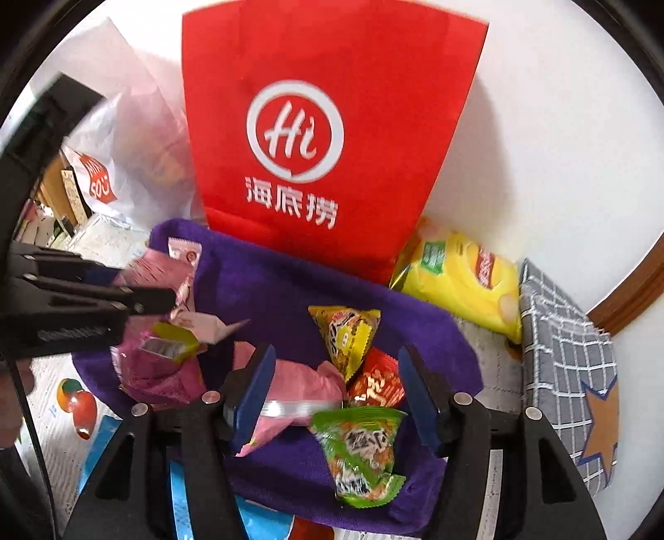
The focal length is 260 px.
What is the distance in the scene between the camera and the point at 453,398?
0.072 metres

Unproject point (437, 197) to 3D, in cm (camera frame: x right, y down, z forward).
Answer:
(12.4, -10.6, 28.7)

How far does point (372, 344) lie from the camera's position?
233mm

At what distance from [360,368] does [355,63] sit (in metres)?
0.219

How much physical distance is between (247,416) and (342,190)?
6.69 inches

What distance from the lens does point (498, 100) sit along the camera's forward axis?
0.170 m

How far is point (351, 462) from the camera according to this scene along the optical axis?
0.419 feet

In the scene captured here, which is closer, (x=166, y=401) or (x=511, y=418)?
(x=511, y=418)

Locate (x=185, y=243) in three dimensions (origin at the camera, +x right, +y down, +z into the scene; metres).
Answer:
(-0.158, -0.041, 0.231)

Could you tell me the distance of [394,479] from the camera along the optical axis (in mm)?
122

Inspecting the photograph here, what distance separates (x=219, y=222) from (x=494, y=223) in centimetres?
34.2

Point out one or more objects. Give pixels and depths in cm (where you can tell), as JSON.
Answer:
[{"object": "grey checked cushion", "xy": [565, 374]}, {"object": "red packet", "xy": [380, 384], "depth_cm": 18.6}, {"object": "yellow chip bag", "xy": [461, 278], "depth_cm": 25.6}, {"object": "green snack packet", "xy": [361, 453], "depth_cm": 13.1}, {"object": "yellow triangular packet", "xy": [345, 332], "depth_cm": 18.6}, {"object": "purple towel", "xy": [291, 283], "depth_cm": 25.6}]

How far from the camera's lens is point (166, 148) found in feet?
0.701

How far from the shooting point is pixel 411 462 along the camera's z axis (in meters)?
0.152

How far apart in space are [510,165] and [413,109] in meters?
0.179

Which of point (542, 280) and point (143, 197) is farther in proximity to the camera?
point (542, 280)

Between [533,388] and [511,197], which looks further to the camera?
[511,197]

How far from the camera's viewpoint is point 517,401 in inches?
8.51
